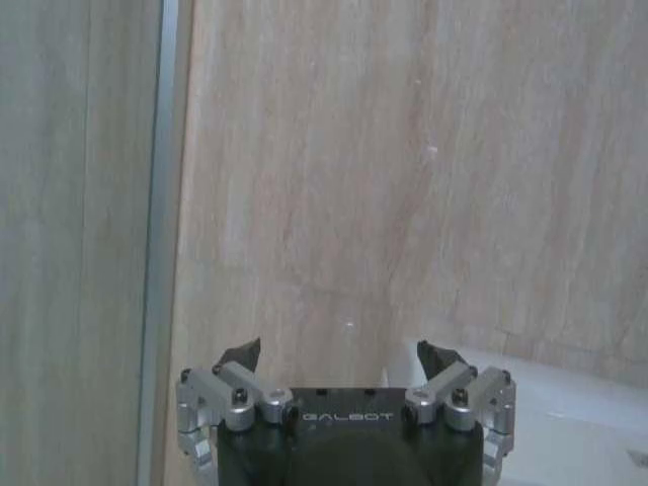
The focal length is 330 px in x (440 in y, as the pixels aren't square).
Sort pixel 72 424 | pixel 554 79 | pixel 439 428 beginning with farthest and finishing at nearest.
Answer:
pixel 72 424, pixel 554 79, pixel 439 428

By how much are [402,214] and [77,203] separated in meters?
0.531

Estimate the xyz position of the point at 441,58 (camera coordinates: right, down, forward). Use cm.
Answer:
(17.5, -21.9, 50.3)

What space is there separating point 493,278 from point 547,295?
0.304 ft

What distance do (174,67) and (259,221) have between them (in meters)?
0.215

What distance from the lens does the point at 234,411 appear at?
13.1cm

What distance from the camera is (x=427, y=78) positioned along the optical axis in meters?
0.507

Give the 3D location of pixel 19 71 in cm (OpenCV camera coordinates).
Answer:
(-49.1, -21.1, 52.3)

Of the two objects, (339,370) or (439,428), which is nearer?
(439,428)

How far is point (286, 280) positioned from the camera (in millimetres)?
550

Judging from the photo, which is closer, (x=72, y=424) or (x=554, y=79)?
(x=554, y=79)

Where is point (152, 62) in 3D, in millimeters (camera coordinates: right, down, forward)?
(-268, -213, 499)

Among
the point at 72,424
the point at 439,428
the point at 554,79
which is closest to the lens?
the point at 439,428

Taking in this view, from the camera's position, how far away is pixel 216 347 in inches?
22.22

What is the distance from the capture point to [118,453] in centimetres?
55.6

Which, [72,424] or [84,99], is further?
[72,424]

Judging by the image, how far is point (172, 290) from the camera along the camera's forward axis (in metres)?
0.557

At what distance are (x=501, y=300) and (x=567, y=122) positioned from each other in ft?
0.758

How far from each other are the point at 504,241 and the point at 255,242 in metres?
0.408

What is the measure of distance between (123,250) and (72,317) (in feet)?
0.427

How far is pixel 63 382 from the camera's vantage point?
1.833ft

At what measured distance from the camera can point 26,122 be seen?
0.530 meters

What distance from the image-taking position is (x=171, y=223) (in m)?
0.535
